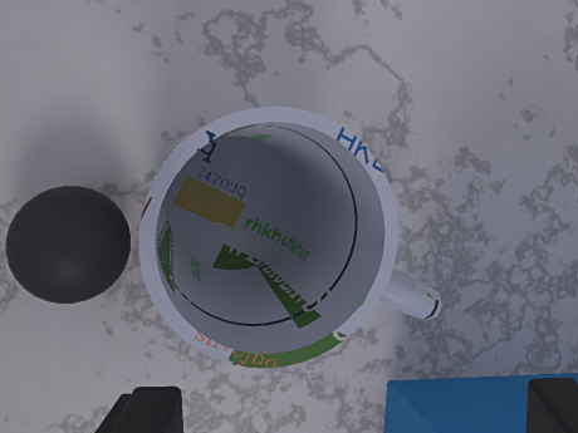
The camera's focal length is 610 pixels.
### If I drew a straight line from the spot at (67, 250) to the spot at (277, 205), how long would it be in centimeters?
8.0 centimetres.

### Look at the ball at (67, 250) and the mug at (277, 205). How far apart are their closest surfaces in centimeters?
0.8 centimetres.

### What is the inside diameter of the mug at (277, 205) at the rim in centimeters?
6.2 centimetres.

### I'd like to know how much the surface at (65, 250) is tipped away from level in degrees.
7°.

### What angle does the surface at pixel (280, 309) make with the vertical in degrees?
4°.

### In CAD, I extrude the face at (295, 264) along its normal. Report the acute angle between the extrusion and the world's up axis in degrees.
85°.

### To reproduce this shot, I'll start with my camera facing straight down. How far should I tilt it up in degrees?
16°.

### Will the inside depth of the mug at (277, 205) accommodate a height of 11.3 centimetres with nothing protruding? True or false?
False.

